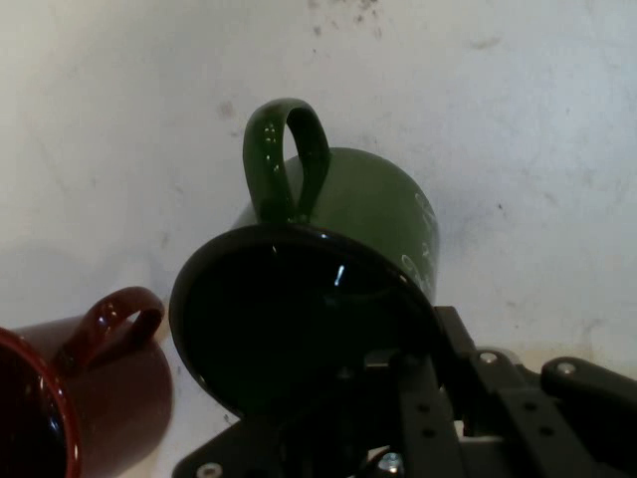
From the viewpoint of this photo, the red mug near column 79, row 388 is 0.258 m away.
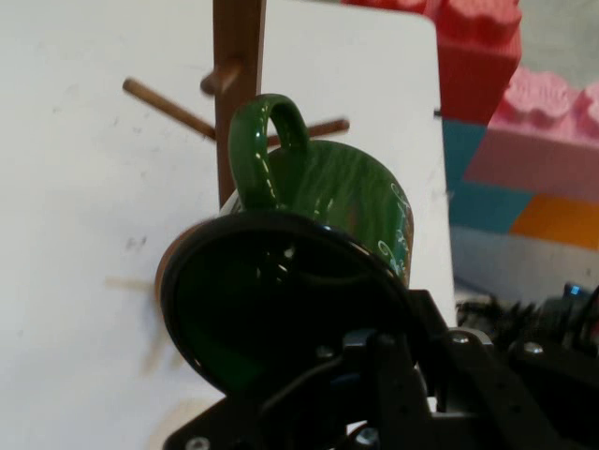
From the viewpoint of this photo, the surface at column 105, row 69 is 0.678 m away.
